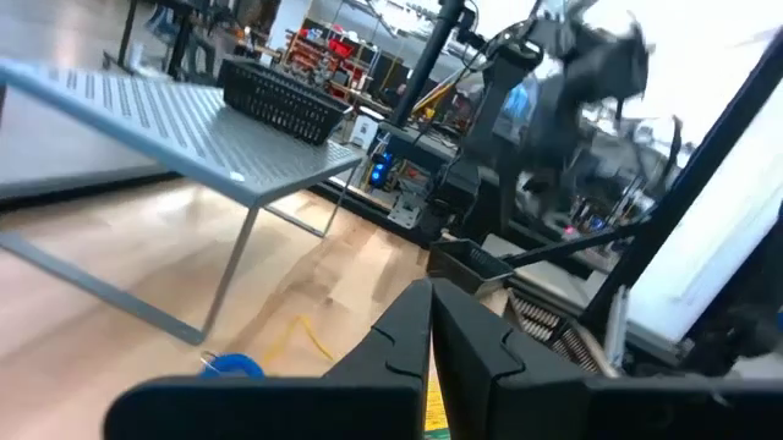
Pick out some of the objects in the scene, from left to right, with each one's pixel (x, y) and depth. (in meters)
- gray metal rack: [190, 130], 0.328 m
- blue tape roll: [226, 363], 0.297 m
- black plastic basket: [278, 100], 0.470 m
- black plastic basket: [464, 263], 0.765 m
- black plastic basket: [562, 335], 0.594 m

